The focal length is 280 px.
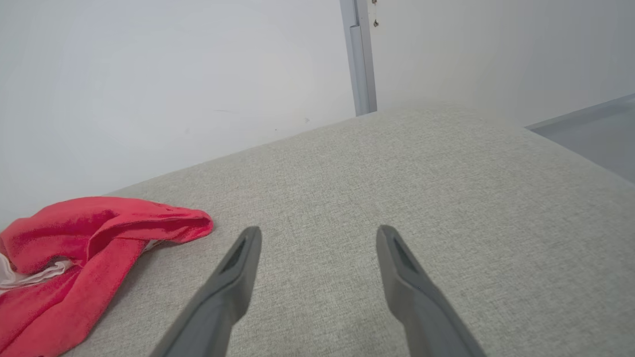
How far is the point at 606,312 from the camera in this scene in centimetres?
13.9

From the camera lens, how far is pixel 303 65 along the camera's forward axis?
1.693 feet

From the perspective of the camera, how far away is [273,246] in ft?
0.711

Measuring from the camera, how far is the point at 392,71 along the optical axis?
0.604 m

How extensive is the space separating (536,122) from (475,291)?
841 millimetres

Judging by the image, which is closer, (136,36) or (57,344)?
(57,344)

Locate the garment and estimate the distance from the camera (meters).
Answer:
(60, 250), 0.213 meters

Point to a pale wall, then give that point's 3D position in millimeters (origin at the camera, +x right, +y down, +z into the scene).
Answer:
[118, 65], at (-316, -180, 439)

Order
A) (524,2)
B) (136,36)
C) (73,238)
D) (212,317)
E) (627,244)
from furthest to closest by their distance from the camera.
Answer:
(524,2) > (136,36) > (73,238) > (627,244) > (212,317)

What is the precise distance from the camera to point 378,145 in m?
0.315

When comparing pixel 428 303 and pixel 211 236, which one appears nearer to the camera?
pixel 428 303

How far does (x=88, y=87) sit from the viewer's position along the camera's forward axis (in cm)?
44.1

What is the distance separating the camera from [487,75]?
675mm

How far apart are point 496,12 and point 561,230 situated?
617mm

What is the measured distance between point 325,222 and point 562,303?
0.497ft

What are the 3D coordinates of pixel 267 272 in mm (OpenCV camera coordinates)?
(-35, 67, 198)

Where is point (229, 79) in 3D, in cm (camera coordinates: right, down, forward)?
(-15.5, -17.2, 49.4)

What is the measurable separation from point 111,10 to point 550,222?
0.579m

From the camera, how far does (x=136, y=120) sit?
48.4cm
